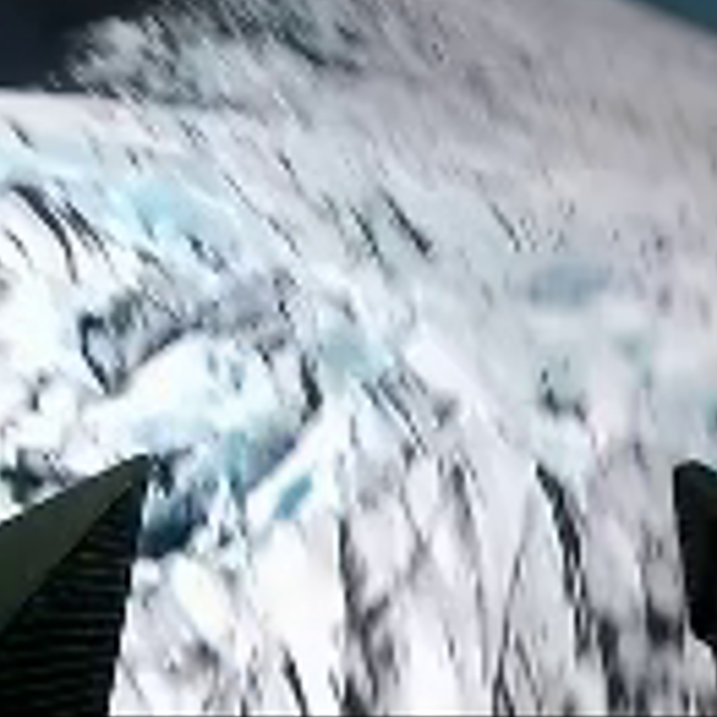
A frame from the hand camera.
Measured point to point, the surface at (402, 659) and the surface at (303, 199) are 15.3 cm apart.
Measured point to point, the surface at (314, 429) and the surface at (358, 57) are 13.6 cm apart.
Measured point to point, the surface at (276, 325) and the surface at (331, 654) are 10.4 cm apart.
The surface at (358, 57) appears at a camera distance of 46.1 cm.
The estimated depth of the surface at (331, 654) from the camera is 40.6 cm.
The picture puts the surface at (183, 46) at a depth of 44.2 cm.
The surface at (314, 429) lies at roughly 42.3 cm from the camera.
